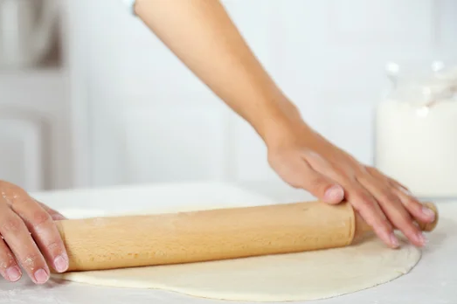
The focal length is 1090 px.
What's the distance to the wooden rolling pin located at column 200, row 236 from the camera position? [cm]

Depth: 93 cm.

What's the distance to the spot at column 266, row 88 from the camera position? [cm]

Depth: 116 cm.

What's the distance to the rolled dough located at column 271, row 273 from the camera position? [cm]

Depth: 90 cm.

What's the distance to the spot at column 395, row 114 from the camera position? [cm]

Depth: 122 cm.

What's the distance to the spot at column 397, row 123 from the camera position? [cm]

Depth: 122 cm.

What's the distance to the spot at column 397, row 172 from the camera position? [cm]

Depth: 123 cm.

